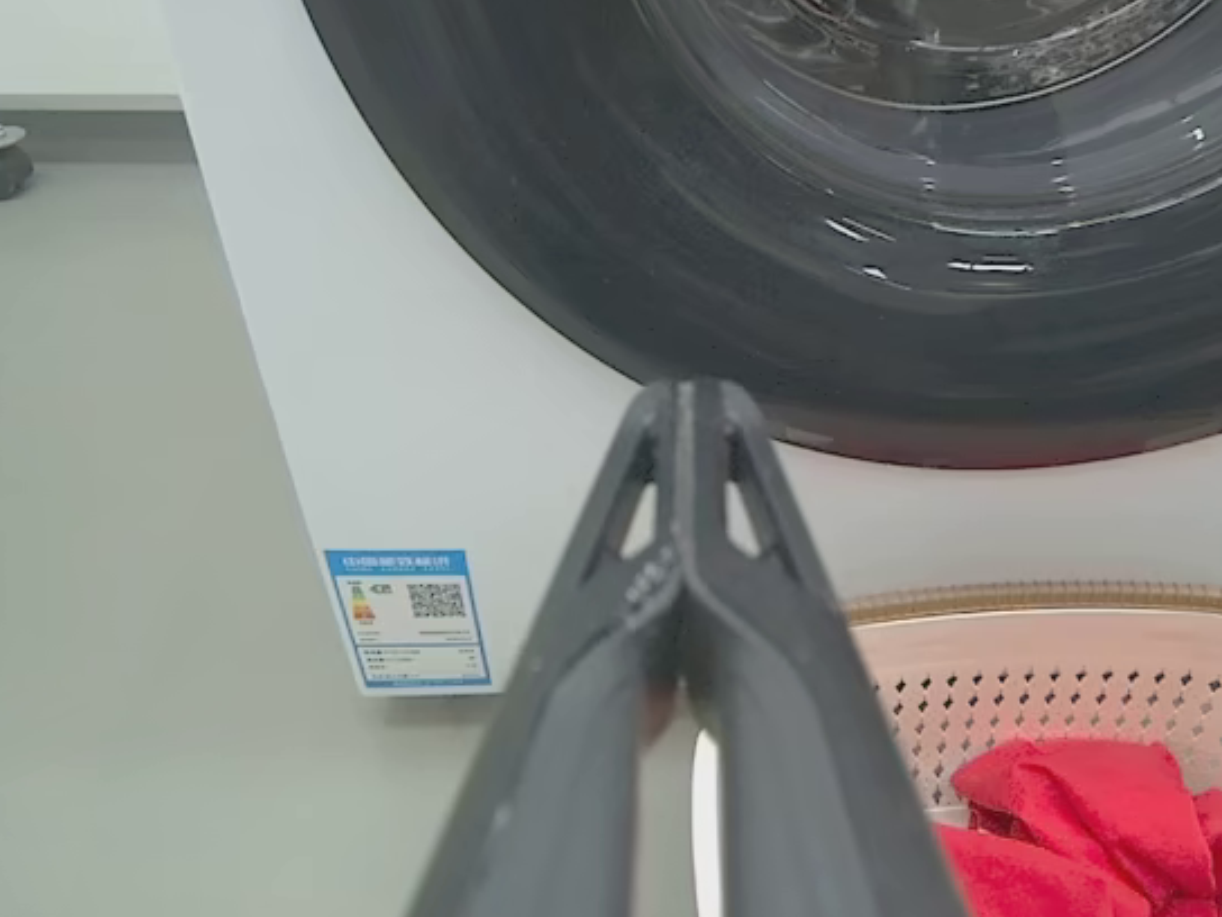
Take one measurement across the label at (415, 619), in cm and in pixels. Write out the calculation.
True span ~ 6.9 cm
Edge pixels: (342, 622), (476, 618)
Span in the image = sqrt((476 - 342)**2 + (622 - 618)**2) = 134 px
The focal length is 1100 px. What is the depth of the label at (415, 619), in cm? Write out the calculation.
Distance from the camera = focal length * true span / span in the image = 1100 * 6.9 / 134 = 56.6 cm
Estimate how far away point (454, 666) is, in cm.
58.5
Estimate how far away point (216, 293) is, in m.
0.944
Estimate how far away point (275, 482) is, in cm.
76.2
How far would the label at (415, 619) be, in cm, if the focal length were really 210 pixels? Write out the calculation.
Distance from the camera = focal length * true span / span in the image = 210 * 6.9 / 134 = 10.8 cm
